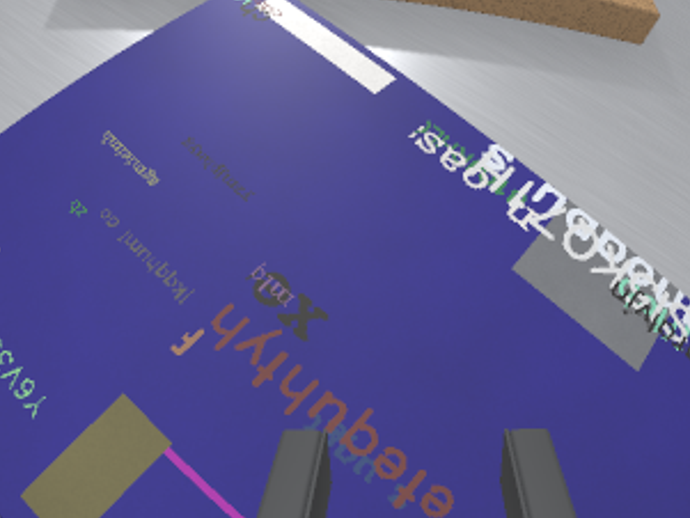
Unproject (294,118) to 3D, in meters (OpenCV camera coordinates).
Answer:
(-0.013, -0.034, 0.152)

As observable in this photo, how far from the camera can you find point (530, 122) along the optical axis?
8.61 inches

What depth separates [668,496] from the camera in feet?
0.385

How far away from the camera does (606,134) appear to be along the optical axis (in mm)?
222

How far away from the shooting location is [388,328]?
0.129 metres

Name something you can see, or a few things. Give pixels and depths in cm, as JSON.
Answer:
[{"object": "box", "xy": [404, 328], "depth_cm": 12.9}]

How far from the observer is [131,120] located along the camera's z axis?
14.6 cm

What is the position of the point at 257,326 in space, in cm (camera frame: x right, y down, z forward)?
(-1.7, 1.3, 12.6)

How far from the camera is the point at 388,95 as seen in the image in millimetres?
159

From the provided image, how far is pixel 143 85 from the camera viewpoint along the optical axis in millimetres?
151

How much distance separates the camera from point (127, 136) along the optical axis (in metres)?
0.143
